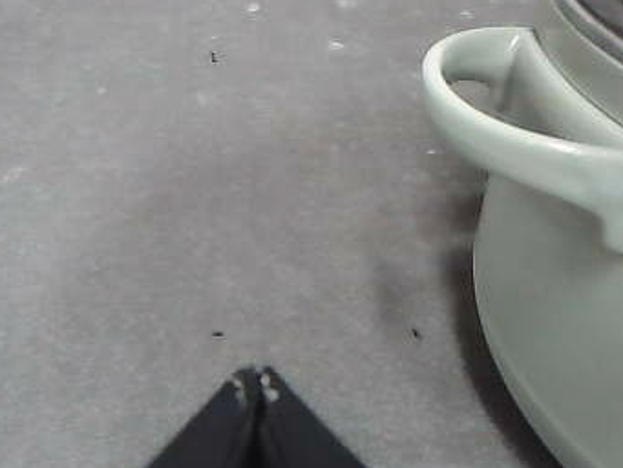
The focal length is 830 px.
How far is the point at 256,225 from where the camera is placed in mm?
355

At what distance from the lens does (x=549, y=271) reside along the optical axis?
0.221 metres

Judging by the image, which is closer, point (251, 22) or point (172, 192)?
point (172, 192)

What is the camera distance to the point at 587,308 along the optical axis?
207mm

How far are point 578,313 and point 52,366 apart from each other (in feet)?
0.568

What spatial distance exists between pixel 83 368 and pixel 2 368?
0.091 feet

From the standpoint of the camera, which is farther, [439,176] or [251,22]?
[251,22]

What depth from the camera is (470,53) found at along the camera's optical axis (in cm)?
22.4

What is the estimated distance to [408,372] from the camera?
0.286m

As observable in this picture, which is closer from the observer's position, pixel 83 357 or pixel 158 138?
pixel 83 357

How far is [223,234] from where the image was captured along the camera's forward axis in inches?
13.75

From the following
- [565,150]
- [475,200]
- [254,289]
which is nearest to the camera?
[565,150]

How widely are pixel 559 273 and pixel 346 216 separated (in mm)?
155

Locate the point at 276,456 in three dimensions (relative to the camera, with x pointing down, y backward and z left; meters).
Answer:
(0.027, -0.100, 0.004)

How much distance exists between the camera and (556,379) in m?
0.223

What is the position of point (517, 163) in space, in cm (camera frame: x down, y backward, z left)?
(-1.5, -18.5, -4.5)

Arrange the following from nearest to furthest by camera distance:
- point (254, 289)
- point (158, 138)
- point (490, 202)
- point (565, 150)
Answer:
1. point (565, 150)
2. point (490, 202)
3. point (254, 289)
4. point (158, 138)

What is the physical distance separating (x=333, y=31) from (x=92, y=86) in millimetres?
161

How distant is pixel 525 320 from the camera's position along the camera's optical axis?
0.236m

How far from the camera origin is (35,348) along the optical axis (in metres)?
0.290

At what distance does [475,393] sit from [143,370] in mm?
112

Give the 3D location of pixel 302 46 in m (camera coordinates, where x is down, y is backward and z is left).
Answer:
(-0.116, -0.513, 0.006)
